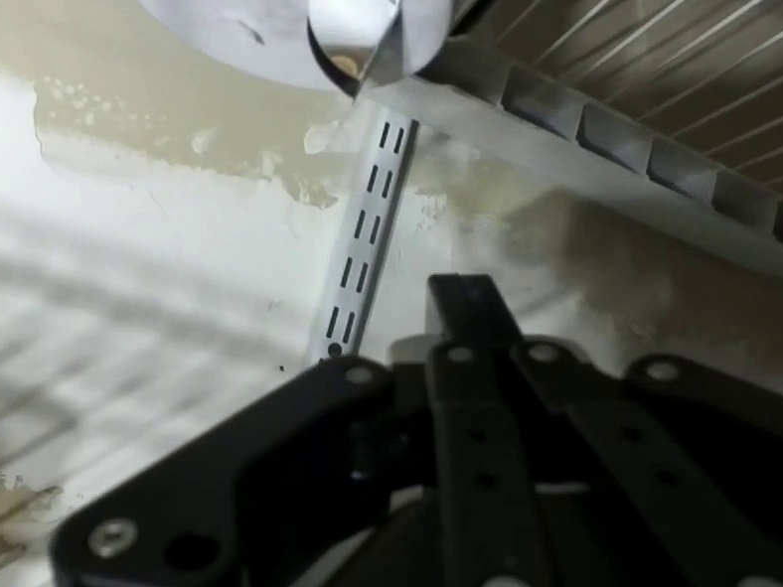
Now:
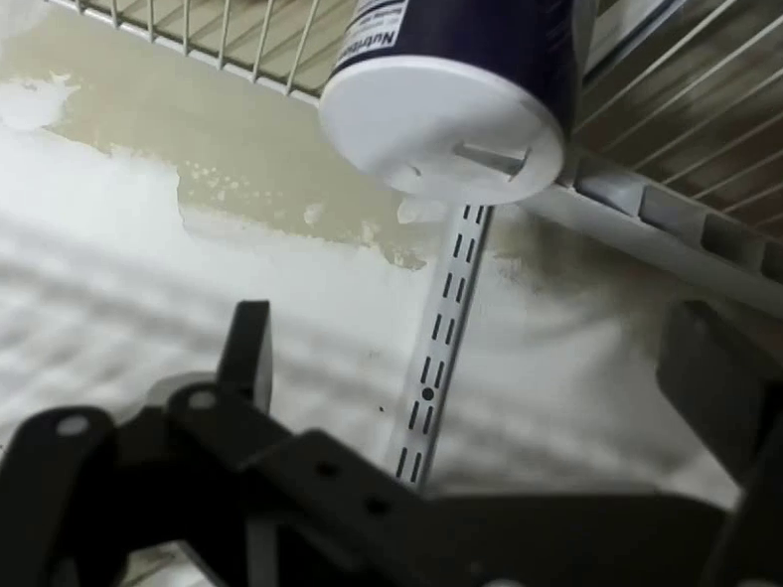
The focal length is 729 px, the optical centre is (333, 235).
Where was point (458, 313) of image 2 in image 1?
[372, 256]
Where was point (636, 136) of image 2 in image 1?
[575, 41]
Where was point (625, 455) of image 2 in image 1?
hidden
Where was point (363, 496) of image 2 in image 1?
on the gripper
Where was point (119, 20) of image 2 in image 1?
out of view
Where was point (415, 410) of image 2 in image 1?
hidden
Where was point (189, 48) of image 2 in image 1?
out of view
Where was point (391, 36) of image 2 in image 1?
out of view
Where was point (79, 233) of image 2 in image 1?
out of view
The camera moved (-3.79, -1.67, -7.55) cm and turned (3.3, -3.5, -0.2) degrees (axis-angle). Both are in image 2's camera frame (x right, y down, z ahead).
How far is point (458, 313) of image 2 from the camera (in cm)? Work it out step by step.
Match in image 1: (372, 256)
Lens distortion: small
Without the rotation = (372, 256) rotated by (-3.3, 3.5, 0.2) degrees = (417, 299)
Parallax in x = 417 - 458 = -41 px
Pixels from centre = 417 - 333 = 84 px
Depth = (focal length * move right - pixels from centre * move ahead) / parallax = (729 * (-3.79) - 84 * (-7.55)) / (-41) = (-2762.91 - (-634.2)) / (-41) = -2128.71 / (-41) = 51.9 cm
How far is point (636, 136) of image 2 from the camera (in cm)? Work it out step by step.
Match in image 1: (575, 41)
Lens distortion: small
Without the rotation = (575, 41) rotated by (-3.3, 3.5, 0.2) degrees = (622, 82)
Parallax in y = 82 - 136 = -54 px
Pixels from centre = 82 - 235 = -153 px
Depth = (focal length * move down - pixels from centre * move ahead) / parallax = (729 * (-1.67) - (-153) * (-7.55)) / (-54) = (-1217.43 - 1155.15) / (-54) = -2372.58 / (-54) = 43.9 cm
